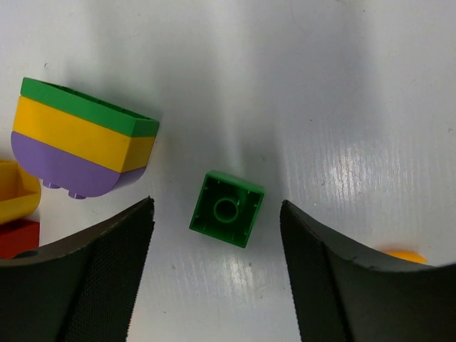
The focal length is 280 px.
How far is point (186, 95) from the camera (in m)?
0.162
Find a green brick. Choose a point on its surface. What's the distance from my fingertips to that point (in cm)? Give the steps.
Where the fingertips would meet: pixel (215, 206), depth ≈ 14.9 cm
Green brick: pixel (230, 199), depth ≈ 15.8 cm
Ahead = object depth − fingertip depth = 15.8 − 14.9 = 0.9 cm
Right of the fingertips ≈ 0.8 cm
Down from the fingertips ≈ -0.2 cm
Distance = √(ahead² + right² + down²) = √(0.9² + 0.8² + (-0.2)²) = 1.2 cm
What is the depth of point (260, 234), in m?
0.167
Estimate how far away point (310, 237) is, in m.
0.096
